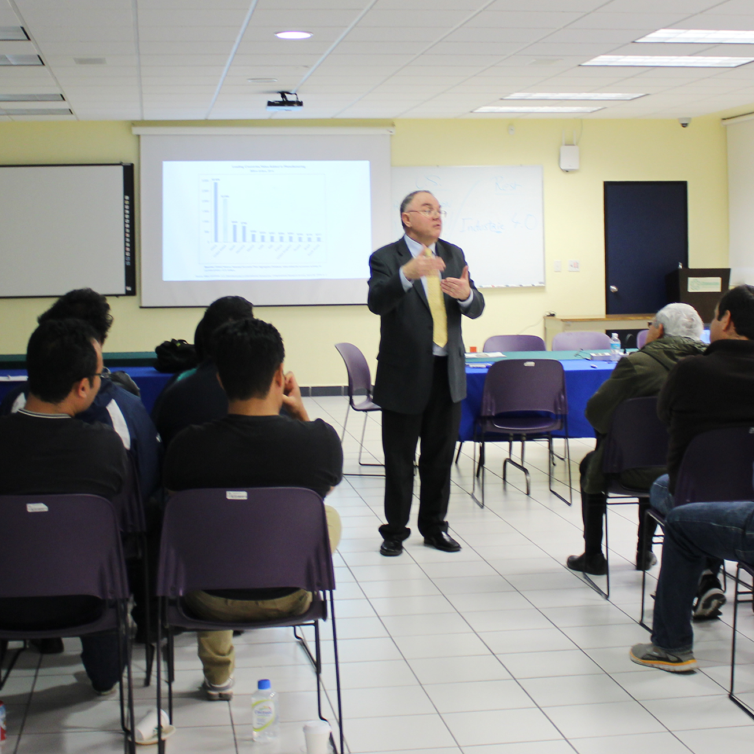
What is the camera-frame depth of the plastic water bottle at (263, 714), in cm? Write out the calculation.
Opposite edges: (264, 679), (265, 741)
True size across the line of sight: about 17.0 cm
Size in the image = sqrt((265 - 264)^2 + (741 - 679)^2) = 62 px
Focal length: about 1070 px
Distance = focal length * true size / size in the image = 1070 * 17.0 / 62 = 293.4 cm
